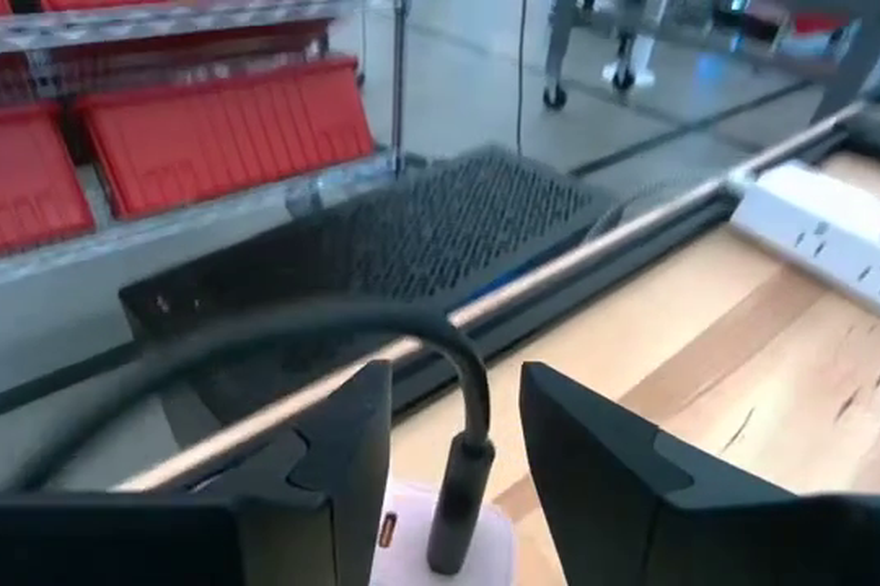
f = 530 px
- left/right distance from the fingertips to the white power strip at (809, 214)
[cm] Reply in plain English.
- The side offset from the fingertips to the white power strip at (809, 214) works out to 24.4 cm right.
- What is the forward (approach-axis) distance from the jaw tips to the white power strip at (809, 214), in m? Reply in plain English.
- Along the gripper's pointing direction, the white power strip at (809, 214) lies ahead of the fingertips by 0.237 m.
